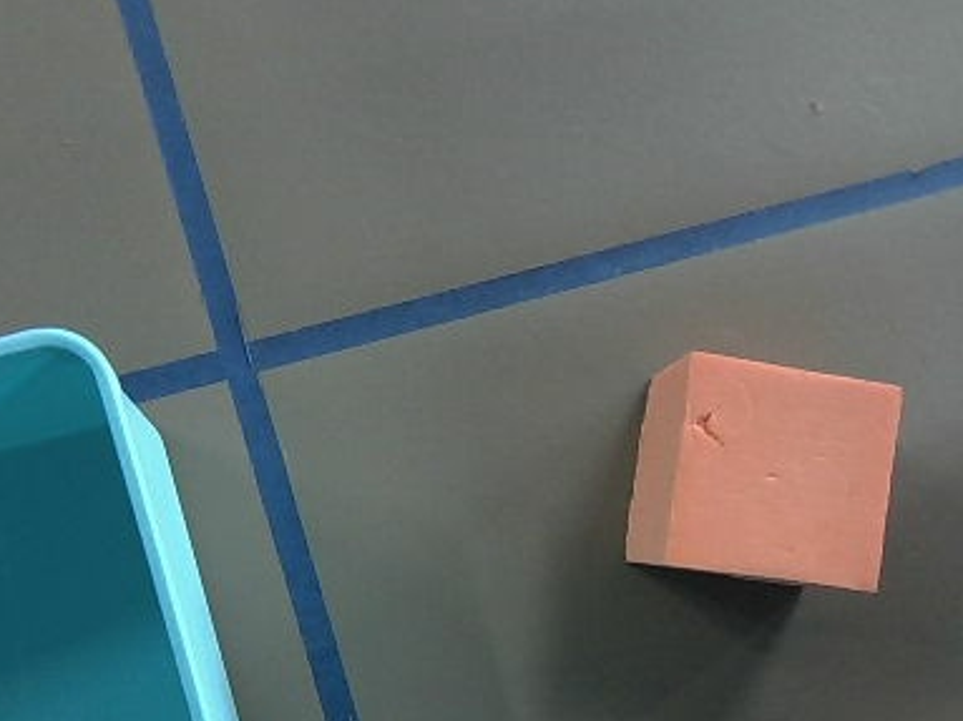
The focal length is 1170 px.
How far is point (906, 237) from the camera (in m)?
0.396
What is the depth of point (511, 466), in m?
0.378
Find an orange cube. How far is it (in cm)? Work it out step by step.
Position in the image: (765, 460)
Opposite edges: (750, 577), (778, 365)
Apparent size = sqrt((778 - 750)^2 + (577 - 365)^2) = 214 px
Actual size ≈ 6.0 cm
Depth = focal length * actual size / apparent size = 1170 * 6.0 / 214 = 32.8 cm
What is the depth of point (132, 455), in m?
0.270
